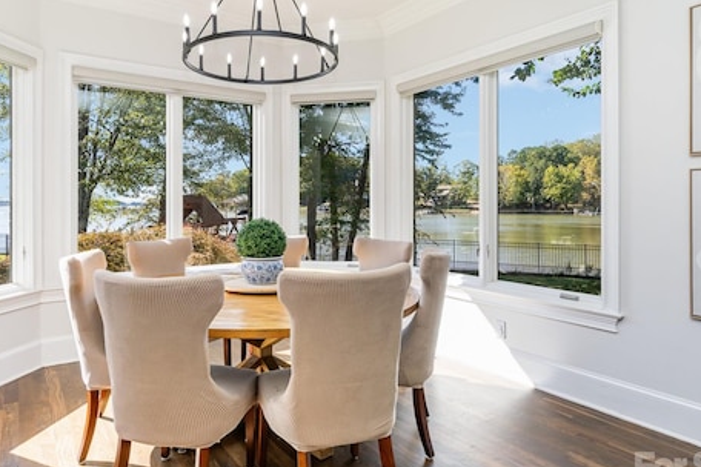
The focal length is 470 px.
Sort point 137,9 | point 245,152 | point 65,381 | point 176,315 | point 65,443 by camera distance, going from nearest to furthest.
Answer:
point 176,315 < point 65,443 < point 65,381 < point 137,9 < point 245,152

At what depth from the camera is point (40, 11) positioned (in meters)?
3.16

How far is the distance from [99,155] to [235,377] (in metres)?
2.57

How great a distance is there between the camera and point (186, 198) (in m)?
4.04

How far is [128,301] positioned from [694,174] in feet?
8.83

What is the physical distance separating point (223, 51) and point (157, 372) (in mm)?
3380

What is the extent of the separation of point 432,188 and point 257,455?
2.69 meters

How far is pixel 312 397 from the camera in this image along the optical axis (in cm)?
161

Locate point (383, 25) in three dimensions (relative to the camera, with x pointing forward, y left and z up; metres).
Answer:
(4.20, -0.28, 1.88)

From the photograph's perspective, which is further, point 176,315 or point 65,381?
point 65,381

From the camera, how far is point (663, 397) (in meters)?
2.67

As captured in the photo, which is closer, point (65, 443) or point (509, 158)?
point (65, 443)

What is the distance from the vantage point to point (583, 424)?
8.91ft

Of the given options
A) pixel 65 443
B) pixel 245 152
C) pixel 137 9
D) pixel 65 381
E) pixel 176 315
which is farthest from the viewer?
pixel 245 152

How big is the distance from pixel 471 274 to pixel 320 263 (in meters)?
1.40

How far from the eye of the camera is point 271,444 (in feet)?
7.76

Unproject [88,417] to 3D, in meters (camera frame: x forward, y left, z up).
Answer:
(2.08, 1.21, -0.84)

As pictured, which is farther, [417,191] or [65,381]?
[417,191]

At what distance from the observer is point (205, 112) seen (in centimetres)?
416

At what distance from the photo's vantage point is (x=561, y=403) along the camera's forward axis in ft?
9.83

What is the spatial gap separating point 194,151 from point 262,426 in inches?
108

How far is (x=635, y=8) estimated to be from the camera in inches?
107

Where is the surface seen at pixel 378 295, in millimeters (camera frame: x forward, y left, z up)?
(1589, -88, -205)
